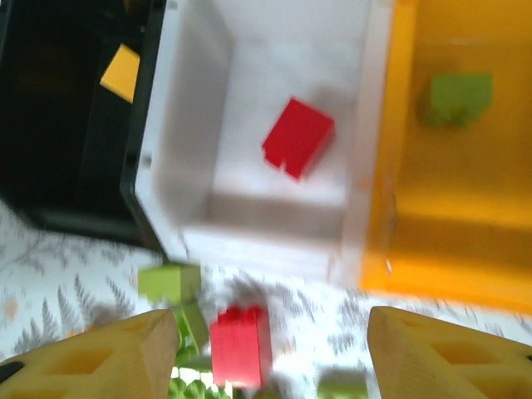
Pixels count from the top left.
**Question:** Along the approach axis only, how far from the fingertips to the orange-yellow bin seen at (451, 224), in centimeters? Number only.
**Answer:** 10.8

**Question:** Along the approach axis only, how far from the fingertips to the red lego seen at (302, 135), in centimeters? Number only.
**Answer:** 12.9

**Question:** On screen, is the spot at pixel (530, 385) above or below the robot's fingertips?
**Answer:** Below.

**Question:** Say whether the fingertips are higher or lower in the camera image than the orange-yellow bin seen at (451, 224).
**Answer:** Lower.

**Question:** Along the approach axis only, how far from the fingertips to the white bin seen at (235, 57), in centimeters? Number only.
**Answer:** 20.2

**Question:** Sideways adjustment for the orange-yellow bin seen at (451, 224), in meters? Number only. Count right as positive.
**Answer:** 0.116

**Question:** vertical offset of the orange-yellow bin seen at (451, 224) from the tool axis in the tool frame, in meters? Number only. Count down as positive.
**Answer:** 0.029

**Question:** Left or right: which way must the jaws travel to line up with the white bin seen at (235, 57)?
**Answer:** left

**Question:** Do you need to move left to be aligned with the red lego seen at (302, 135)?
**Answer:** No.

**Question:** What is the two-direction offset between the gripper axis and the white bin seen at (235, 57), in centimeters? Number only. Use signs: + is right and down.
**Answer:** -2.5, -6.5

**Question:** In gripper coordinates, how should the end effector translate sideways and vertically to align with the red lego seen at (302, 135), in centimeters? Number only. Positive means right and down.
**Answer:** 2.1, -2.3

